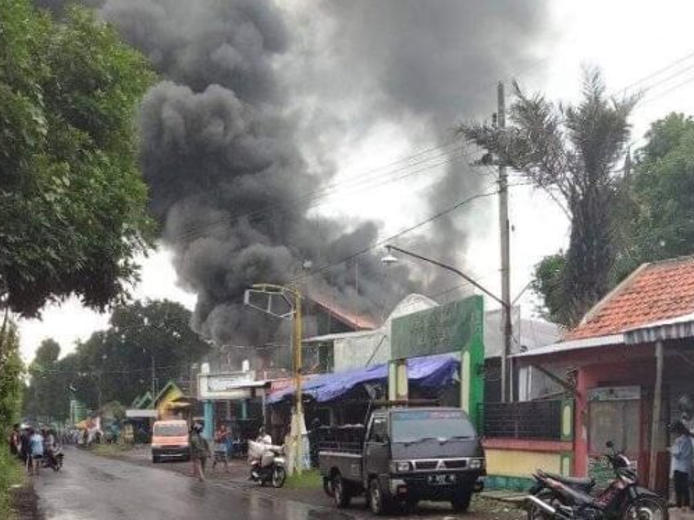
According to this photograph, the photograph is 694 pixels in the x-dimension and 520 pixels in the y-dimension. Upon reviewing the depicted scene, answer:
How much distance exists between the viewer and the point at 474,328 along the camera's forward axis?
2195 centimetres

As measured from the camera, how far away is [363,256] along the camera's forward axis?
4484cm

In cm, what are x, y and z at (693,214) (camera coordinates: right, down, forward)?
(1259, -164, 3403)

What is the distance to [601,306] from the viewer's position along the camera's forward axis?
17.7 m

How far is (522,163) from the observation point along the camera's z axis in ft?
64.4

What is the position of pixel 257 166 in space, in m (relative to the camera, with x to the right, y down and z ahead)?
(-4.03, -4.26, 42.68)

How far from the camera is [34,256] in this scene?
438 inches

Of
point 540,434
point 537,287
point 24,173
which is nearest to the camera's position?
point 24,173

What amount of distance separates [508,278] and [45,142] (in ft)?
39.3

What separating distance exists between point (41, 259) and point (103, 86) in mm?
2812

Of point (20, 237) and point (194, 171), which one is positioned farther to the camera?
point (194, 171)

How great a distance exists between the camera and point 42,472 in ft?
111

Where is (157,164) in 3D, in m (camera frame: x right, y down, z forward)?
(-8.48, -4.27, 42.27)

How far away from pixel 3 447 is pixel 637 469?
16.9 meters

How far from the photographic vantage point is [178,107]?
134 feet

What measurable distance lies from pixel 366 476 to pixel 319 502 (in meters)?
3.12

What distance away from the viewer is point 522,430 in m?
19.2

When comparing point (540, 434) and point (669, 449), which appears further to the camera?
point (540, 434)

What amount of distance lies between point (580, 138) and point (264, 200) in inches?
982

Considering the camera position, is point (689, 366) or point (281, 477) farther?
point (281, 477)

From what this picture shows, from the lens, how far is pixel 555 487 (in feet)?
38.9

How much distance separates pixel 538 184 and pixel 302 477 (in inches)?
454

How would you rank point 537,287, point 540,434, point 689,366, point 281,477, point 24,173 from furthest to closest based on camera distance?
point 537,287
point 281,477
point 540,434
point 689,366
point 24,173
